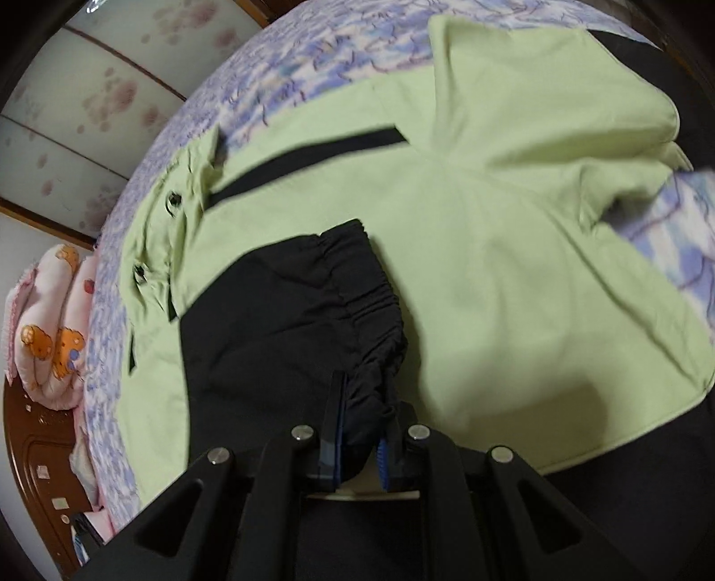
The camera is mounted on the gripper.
- What depth does the camera see point (367, 135) at?
- 16.6 cm.
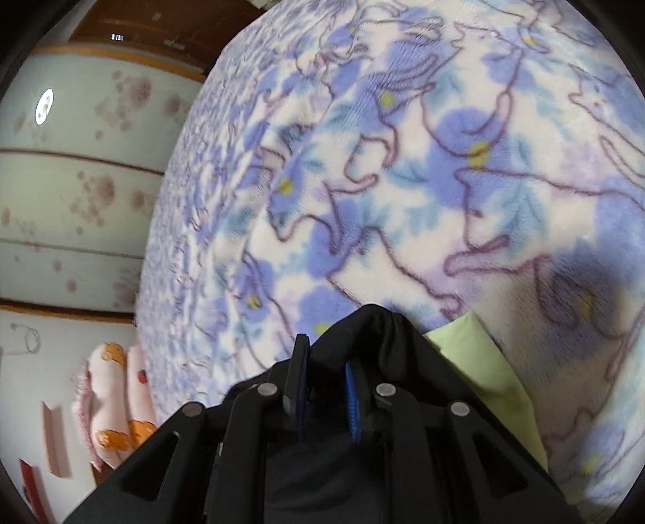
- What depth does the camera see point (235, 275) at?
- 21.2 cm.
